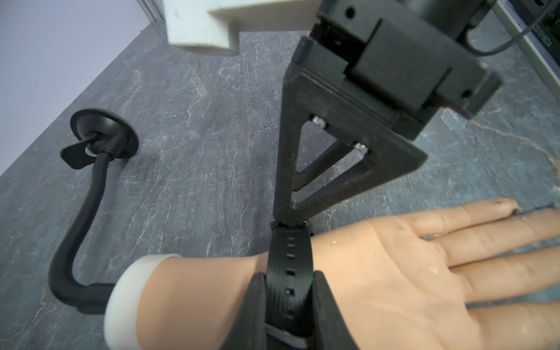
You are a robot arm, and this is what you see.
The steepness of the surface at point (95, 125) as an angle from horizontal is 51°.
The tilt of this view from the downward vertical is 34°.
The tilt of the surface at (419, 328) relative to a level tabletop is 23°.
